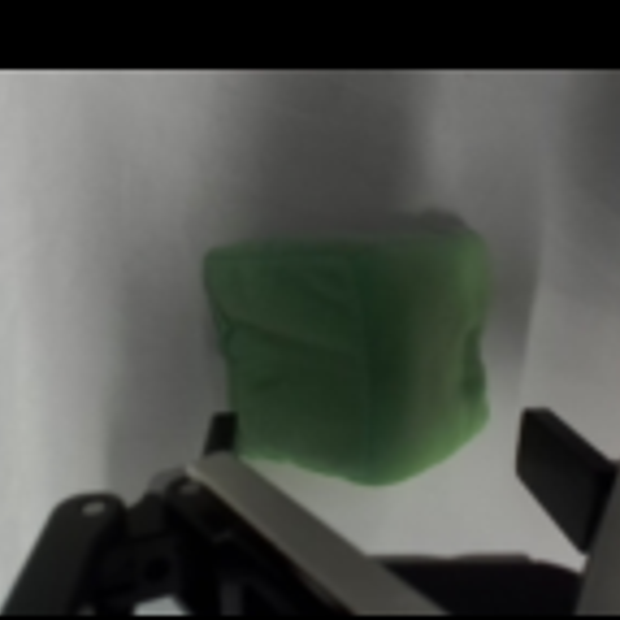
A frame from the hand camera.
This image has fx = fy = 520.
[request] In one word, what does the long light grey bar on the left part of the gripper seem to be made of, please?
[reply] Metal
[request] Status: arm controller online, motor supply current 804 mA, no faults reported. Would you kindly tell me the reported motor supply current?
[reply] 804 mA
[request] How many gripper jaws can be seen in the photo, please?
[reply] There are two gripper jaws in view.
[request] Estimate the distance from the camera to pixel x=93, y=114. Use cm. A rough figure will do. Tell me briefly.
[reply] Maybe 18cm.
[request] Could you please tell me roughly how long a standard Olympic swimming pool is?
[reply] 50 metres
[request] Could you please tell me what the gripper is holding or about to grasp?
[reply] A green block
[request] Please tell me the depth of the spot at pixel x=349, y=353 as seen from the camera. Use cm. A rough figure will do. Tell me briefly.
[reply] I'd estimate 16cm.
[request] What is the distance between the spot at pixel x=349, y=353 and pixel x=496, y=518, measured point to point? Use cm. A rough figure will do. Tell me briefly.
[reply] Estimated: 12cm.
